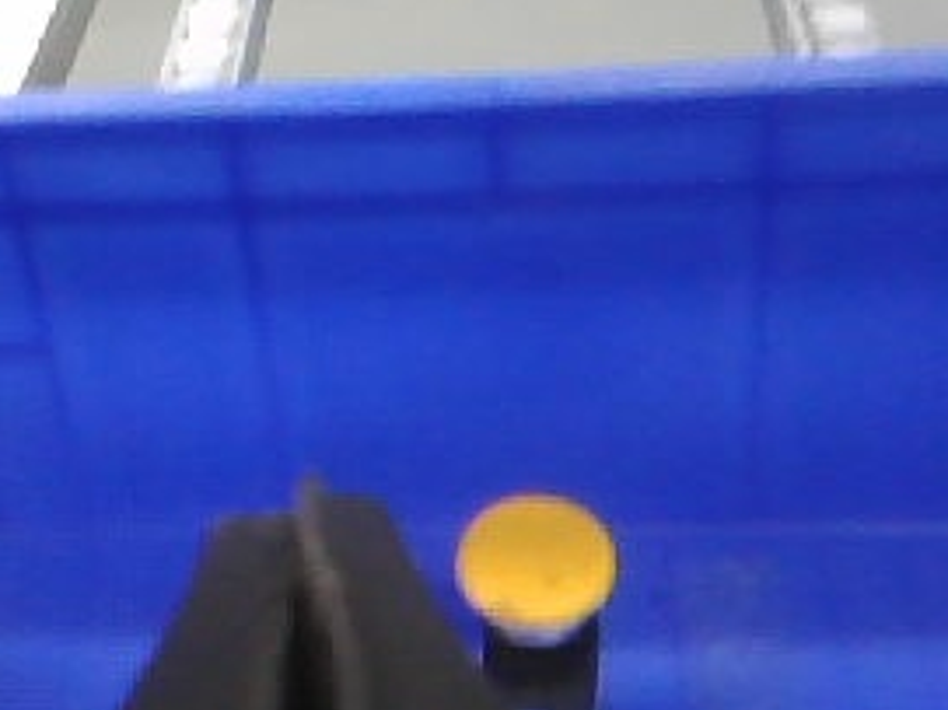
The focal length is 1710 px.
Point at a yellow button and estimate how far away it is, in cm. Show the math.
Position in the image: (536, 557)
Edge pixels: (456, 564), (617, 564)
Apparent size = 617 - 456 = 161 px
Physical size ≈ 3.8 cm
Depth = focal length · physical size / apparent size = 1710 · 3.8 / 161 = 40.4 cm
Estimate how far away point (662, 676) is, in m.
0.466
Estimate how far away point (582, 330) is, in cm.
47.0
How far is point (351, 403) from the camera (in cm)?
49.4
